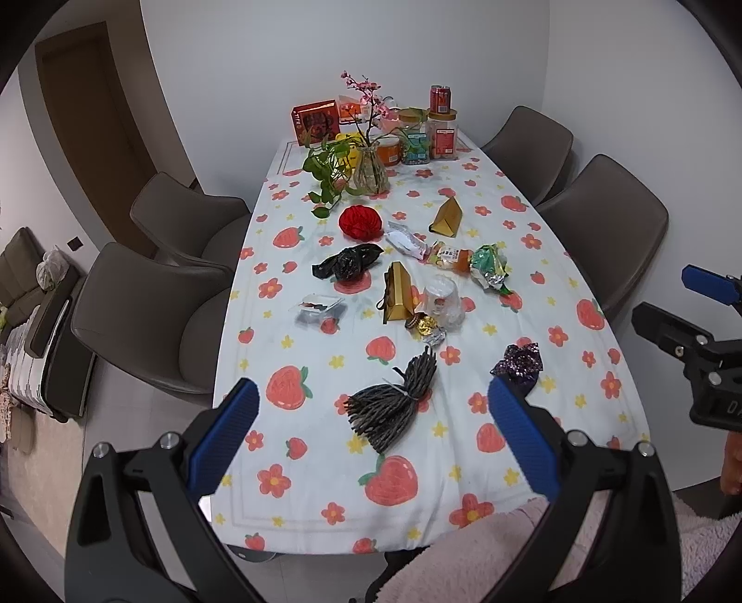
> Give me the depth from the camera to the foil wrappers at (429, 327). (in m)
Looks like 0.454 metres.
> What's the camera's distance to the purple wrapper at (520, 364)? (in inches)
Estimated at 15.6 inches.
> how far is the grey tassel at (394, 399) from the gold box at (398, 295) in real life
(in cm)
Roughly 17.6 centimetres.
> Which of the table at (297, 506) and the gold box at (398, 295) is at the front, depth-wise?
Closer: the table
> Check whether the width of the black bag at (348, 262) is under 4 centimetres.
no
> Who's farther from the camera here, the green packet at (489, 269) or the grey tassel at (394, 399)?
The green packet, I'd say.
